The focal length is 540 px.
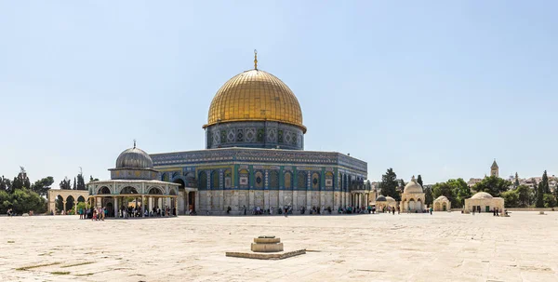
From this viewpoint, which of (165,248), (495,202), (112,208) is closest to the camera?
(165,248)

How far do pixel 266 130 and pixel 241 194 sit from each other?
8374mm

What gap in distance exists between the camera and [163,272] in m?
9.43

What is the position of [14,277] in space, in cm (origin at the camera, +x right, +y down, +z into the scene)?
(-429, 222, 874)

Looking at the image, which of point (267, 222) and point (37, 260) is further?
point (267, 222)

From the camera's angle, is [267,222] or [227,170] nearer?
[267,222]

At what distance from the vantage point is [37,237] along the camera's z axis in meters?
18.2

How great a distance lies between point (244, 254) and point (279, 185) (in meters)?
39.4

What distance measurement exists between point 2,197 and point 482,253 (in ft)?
191

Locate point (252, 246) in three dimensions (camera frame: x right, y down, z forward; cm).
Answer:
(-57, 226, 1160)

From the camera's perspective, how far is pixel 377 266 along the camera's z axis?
1013 centimetres

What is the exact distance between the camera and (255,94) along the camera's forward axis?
55.3m

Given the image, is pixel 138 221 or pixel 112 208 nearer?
pixel 138 221

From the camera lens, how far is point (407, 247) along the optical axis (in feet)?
46.5

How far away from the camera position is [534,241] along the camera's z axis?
53.9 feet

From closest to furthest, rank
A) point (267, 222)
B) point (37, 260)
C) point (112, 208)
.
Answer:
point (37, 260)
point (267, 222)
point (112, 208)

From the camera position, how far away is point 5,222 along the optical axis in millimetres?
33125

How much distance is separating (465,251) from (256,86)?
4428 centimetres

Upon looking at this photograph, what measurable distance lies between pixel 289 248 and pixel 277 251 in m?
1.15

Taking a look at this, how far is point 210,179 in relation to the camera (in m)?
50.3

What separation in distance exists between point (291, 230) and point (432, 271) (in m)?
13.1

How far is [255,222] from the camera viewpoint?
30.3 m

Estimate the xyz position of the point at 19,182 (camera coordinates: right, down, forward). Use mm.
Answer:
(-31446, 5063, 65188)
